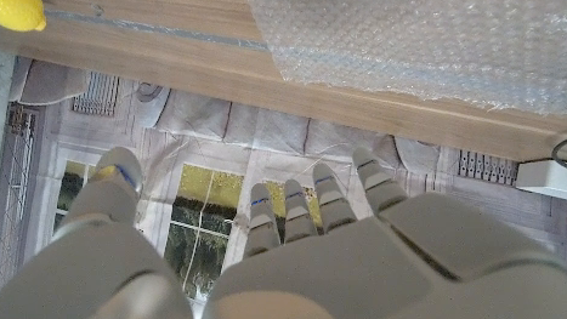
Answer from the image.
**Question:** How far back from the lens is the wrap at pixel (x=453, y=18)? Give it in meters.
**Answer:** 0.21 m

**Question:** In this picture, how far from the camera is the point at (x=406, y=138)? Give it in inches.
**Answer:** 22 in

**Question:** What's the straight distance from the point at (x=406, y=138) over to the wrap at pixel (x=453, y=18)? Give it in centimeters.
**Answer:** 36 cm

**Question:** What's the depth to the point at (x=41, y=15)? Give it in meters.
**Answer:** 0.31 m

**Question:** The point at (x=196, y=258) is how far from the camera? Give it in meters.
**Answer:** 0.54 m

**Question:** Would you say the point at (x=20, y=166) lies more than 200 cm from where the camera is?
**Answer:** nope

